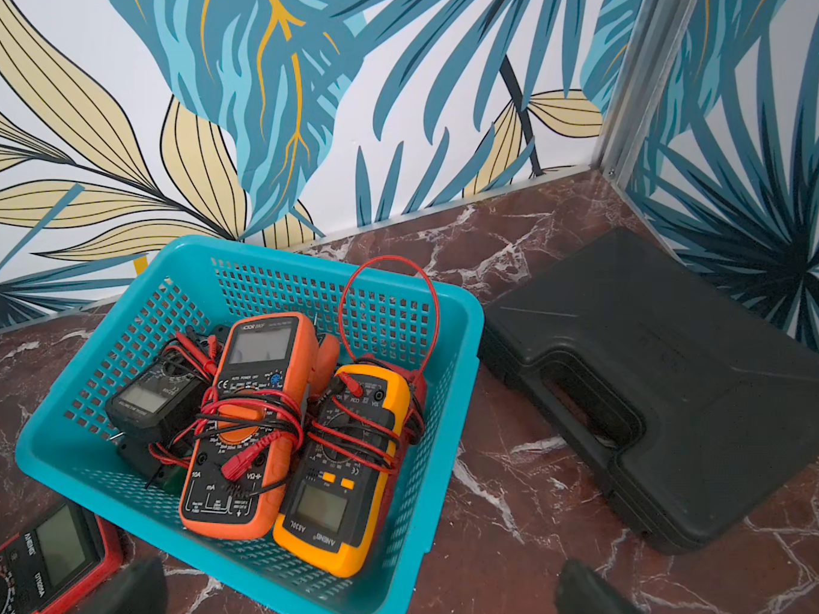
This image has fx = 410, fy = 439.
How wide does the orange meter at [249, 432] measure? Answer in centimeters. 8.1 cm
How far is it from the black tool case at [694, 405] over to the teal basket at [213, 282]? Answer in centimeters. 47.3 cm
What depth would a depth sensor at the camera report for the black tool case at [694, 405]? Answer in centimeters. 31.3 cm
What's your best estimate of how long the orange meter at [249, 432] is? Answer in centimeters. 17.5 cm
